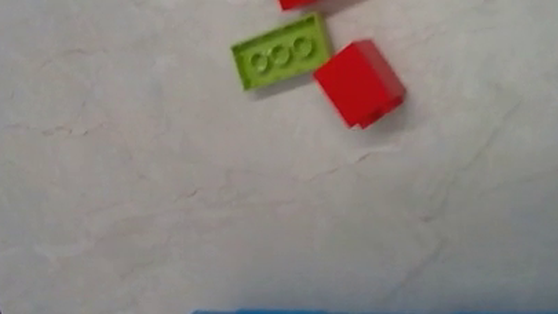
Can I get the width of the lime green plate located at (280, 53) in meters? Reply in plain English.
Something like 0.033 meters.

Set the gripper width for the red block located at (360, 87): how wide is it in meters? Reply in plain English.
That'd be about 0.040 meters.

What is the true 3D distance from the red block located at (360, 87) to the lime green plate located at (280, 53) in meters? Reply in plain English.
Straight line: 0.067 meters.

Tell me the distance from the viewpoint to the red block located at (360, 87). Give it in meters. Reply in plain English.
The red block located at (360, 87) sits about 0.300 meters away.

